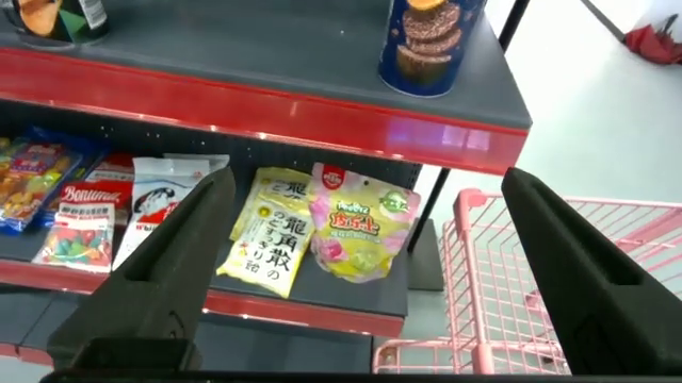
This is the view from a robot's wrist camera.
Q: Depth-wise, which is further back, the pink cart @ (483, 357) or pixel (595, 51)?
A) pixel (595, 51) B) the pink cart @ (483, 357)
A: A
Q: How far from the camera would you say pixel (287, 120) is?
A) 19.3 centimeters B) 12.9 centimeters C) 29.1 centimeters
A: C
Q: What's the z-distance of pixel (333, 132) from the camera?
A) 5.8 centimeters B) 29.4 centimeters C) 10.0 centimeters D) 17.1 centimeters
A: B
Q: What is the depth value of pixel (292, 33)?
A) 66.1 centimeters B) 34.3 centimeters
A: B
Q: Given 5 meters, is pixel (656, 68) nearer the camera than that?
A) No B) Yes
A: B
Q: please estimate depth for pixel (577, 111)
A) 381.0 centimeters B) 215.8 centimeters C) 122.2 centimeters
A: B
